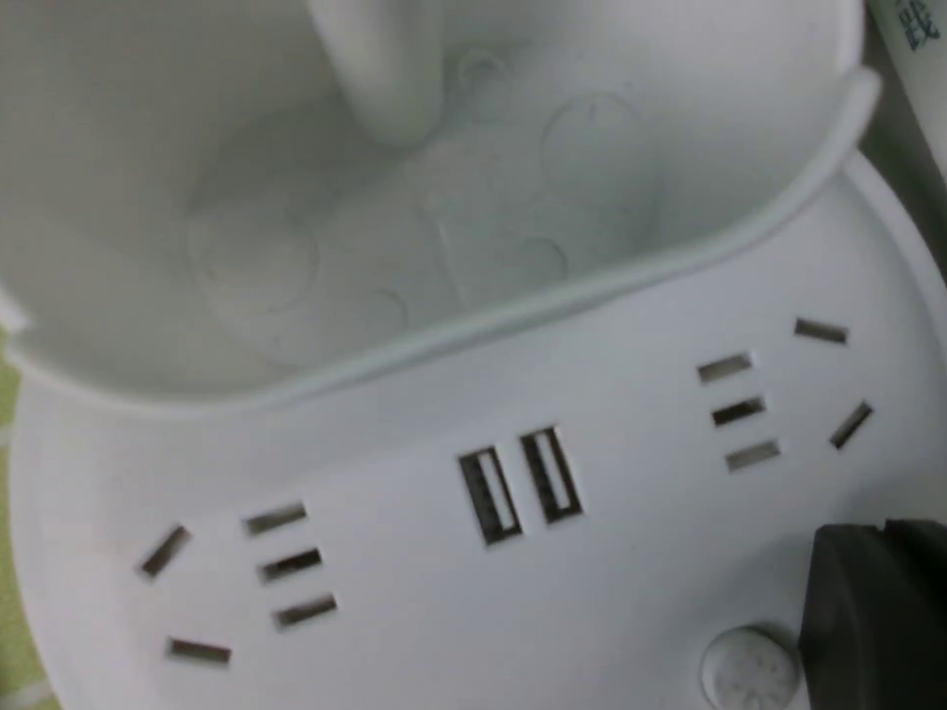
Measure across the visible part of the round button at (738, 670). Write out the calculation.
Physical size ≈ 1.3 cm
Opposite edges: (701, 670), (798, 670)
Size in the image = 798 − 701 = 97 px
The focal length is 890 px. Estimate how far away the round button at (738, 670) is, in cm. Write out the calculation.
Distance from the camera = focal length × physical size ÷ size in the image = 890 × 1.3 ÷ 97 = 11.9 cm
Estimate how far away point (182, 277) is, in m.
0.11
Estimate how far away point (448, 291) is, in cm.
11.9
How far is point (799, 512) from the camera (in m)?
0.12
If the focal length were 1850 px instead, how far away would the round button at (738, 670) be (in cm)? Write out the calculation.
Distance from the camera = focal length × physical size ÷ size in the image = 1850 × 1.3 ÷ 97 = 24.8 cm
